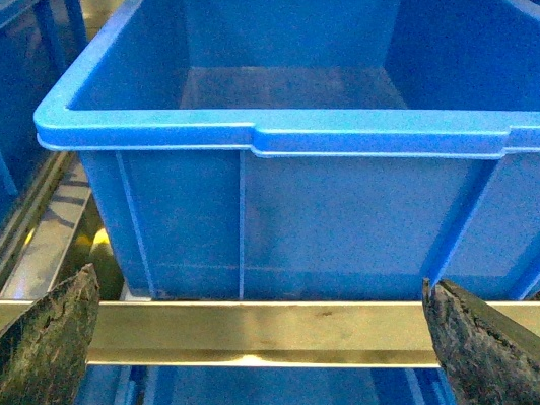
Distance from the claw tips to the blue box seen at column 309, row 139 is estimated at 4.1 in.
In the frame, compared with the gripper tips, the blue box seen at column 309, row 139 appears higher.
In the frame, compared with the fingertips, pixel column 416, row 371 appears lower.
